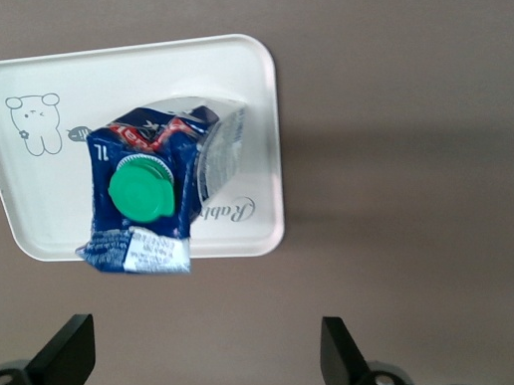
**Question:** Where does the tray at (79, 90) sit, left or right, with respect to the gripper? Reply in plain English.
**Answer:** From the hand's current position, the tray at (79, 90) is to the left.

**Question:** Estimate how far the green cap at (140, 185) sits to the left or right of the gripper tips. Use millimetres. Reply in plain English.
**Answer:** Seen from the wrist camera, the green cap at (140, 185) is offset from the fingertips by 38 millimetres left.

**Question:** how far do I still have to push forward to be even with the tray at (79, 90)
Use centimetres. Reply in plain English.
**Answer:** Ignoring sideways offset, the tray at (79, 90) is ahead of the fingertips along the tool axis by 24.0 centimetres.

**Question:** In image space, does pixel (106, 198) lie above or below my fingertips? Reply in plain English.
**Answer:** In the picture, pixel (106, 198) is above the fingertips.

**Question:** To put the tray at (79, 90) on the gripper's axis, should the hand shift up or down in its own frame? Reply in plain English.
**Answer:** In the gripper's frame, the vertical direction toward the tray at (79, 90) is up.

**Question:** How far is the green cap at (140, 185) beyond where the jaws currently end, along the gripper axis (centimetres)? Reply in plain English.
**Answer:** Projected onto the approach axis, the distance from the fingertips to the green cap at (140, 185) comes to 4.0 centimetres.

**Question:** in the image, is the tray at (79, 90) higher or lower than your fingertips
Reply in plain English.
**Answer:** In the image, the tray at (79, 90) appears higher than the fingertips.

